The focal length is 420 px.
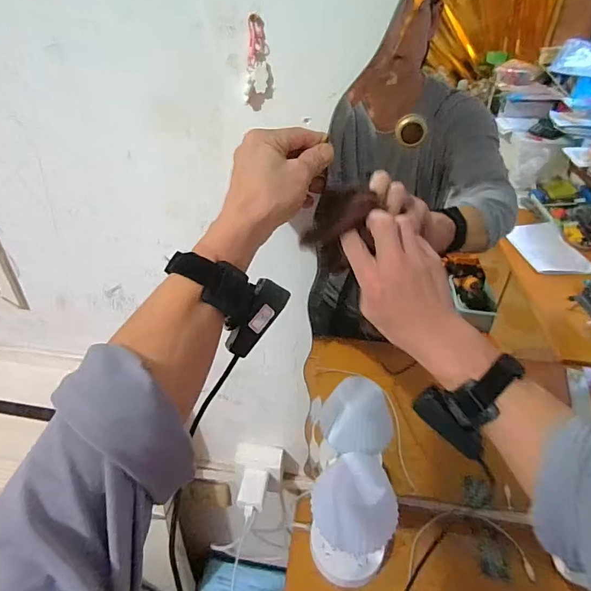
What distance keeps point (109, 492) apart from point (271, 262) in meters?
0.30

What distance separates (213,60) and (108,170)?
20.0 cm

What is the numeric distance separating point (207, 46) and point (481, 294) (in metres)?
1.93

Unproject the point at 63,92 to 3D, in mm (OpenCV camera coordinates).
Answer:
(-260, -229, 443)

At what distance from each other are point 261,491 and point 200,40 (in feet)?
2.32

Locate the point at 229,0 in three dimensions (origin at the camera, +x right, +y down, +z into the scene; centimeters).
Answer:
(-6.1, -27.2, 35.7)

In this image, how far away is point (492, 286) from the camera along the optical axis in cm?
228.1

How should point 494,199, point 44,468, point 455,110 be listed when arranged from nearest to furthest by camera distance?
point 44,468, point 494,199, point 455,110

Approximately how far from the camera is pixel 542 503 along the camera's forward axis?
1.111ft

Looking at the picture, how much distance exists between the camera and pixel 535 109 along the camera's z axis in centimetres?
210.9

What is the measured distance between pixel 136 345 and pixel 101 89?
32.3 centimetres

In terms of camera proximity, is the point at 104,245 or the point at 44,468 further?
the point at 104,245

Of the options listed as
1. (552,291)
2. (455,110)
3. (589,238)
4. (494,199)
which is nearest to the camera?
(494,199)

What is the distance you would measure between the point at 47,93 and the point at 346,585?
0.85 m

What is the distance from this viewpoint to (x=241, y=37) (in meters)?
0.38

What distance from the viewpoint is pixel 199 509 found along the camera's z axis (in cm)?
117.4

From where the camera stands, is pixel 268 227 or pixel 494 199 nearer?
pixel 268 227

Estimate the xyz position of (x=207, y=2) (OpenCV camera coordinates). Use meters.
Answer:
(-0.082, -0.272, 0.359)

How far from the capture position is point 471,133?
2.594 feet

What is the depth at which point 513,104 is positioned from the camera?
7.224ft

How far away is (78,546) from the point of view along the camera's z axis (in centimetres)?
22.7

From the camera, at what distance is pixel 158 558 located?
42.37 inches

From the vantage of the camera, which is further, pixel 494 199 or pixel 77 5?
pixel 494 199
